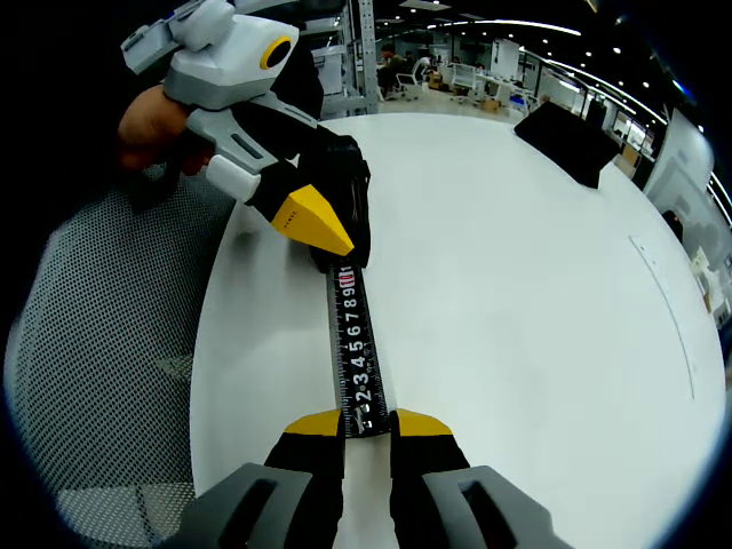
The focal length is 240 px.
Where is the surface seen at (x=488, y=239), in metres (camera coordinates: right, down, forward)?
(0.103, -0.043, 0.187)

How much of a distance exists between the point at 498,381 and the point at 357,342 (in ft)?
0.294

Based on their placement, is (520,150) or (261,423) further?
(520,150)

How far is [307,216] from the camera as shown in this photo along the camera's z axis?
0.445 ft

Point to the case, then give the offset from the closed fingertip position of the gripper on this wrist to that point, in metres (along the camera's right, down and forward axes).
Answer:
[343, 201], offset (-0.021, -0.121, 0.030)

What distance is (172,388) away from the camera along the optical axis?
0.136 meters

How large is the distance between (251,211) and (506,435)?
0.297m

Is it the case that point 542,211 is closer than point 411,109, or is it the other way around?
point 542,211

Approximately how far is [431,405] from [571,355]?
0.372 feet

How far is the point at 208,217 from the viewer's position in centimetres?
24.3

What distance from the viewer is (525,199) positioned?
0.218m

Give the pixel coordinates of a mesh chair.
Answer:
(102, 342)

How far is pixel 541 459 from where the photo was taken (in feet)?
0.304

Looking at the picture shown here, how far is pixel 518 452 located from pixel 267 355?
0.561ft

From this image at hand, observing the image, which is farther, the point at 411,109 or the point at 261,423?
the point at 411,109

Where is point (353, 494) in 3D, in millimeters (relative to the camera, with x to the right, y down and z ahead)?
(-8, 111, 97)

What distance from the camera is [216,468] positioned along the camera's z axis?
0.329ft

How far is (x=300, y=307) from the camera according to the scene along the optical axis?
163mm

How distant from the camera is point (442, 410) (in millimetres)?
121
